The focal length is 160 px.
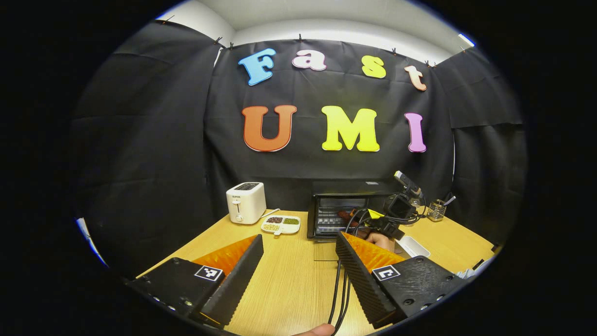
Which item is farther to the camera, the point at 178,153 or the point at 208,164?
the point at 208,164

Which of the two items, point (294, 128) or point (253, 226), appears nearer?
point (253, 226)

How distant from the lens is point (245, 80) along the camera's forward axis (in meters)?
0.79

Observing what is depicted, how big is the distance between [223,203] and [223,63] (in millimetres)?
1052

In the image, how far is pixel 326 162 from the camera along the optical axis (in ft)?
2.73

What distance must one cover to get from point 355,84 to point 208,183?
3.695ft

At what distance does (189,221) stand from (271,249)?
0.55 m

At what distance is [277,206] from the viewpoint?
854 millimetres

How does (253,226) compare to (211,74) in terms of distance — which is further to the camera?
(211,74)

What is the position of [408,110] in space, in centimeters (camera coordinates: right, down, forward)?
(73.1, -44.3, 78.3)

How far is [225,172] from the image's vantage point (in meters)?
0.86

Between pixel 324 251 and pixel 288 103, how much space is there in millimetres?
831

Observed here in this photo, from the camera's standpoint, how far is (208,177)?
2.692 feet

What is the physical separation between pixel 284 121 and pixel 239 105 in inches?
11.85

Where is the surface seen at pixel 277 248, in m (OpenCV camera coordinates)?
(-0.070, 0.296, 0.439)

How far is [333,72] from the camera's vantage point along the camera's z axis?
0.79 m

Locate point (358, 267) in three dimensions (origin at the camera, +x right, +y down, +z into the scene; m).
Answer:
(0.040, 0.076, 0.078)

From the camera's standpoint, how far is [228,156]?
0.83m

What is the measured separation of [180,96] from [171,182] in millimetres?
483

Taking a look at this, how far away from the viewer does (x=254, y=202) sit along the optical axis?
59.9 centimetres

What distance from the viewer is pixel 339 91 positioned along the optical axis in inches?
31.56
